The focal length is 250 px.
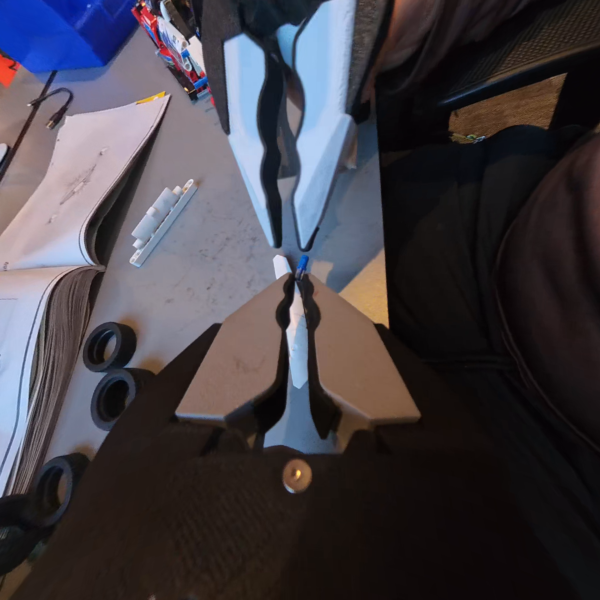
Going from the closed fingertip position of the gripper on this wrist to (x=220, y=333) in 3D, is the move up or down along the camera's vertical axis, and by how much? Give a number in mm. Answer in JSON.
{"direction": "down", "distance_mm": 27}

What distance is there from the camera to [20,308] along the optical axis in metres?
0.222

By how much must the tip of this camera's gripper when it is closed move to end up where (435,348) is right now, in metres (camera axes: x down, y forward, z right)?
(0.061, 0.089, 0.130)

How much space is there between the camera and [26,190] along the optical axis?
372 millimetres

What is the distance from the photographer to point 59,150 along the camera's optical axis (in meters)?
0.374

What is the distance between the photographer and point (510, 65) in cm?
19.7

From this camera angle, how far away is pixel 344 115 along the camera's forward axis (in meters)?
0.110

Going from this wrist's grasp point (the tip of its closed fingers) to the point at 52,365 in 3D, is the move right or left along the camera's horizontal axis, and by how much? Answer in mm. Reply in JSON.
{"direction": "left", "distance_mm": 215}

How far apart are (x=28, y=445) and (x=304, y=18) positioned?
344mm

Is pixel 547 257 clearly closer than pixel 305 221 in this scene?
No

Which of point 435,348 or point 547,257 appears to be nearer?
point 547,257

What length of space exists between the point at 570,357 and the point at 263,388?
8.27 inches

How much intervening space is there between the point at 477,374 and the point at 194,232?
290 mm

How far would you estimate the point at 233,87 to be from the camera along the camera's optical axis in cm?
12.9

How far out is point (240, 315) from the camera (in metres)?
0.099

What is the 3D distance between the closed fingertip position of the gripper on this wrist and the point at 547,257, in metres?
0.184

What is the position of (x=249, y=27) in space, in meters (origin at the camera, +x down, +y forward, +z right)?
(-0.132, 0.122, -0.025)

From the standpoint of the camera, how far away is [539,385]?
0.187m

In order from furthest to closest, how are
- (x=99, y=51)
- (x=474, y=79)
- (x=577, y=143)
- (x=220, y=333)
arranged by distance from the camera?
(x=99, y=51)
(x=577, y=143)
(x=474, y=79)
(x=220, y=333)

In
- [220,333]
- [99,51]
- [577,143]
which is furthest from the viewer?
[99,51]

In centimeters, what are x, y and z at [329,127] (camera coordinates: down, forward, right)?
(-7.7, 11.3, 1.3)

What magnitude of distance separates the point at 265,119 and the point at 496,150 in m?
0.258

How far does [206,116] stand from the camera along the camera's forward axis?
297mm

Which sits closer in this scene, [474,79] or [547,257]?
[547,257]

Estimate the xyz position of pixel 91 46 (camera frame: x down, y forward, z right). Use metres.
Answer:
(-0.400, 0.396, -0.328)

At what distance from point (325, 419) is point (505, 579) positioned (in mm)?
44

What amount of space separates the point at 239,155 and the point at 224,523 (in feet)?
0.493
